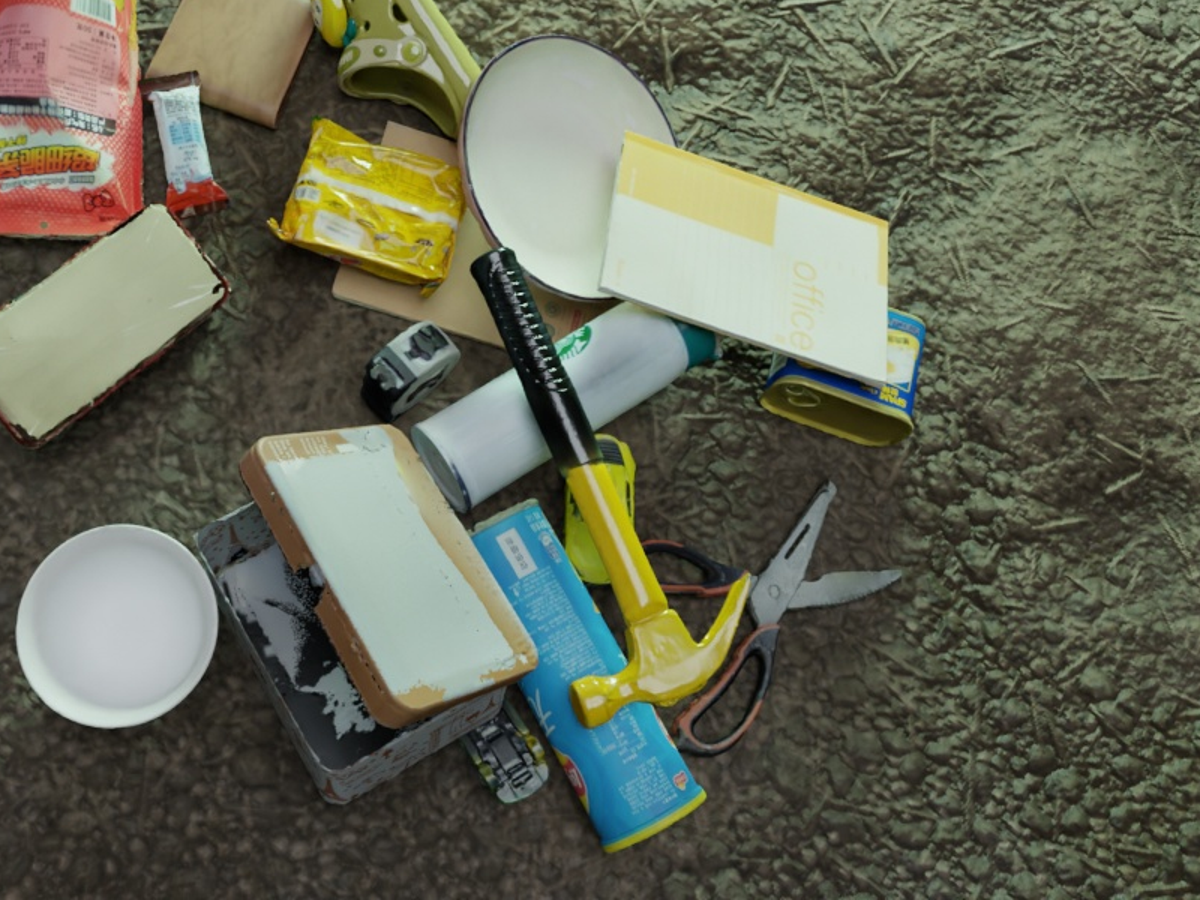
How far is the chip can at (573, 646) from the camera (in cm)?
86.3
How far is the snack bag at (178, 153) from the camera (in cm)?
97.2
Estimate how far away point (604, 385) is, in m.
0.887
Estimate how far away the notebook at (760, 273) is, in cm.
94.2
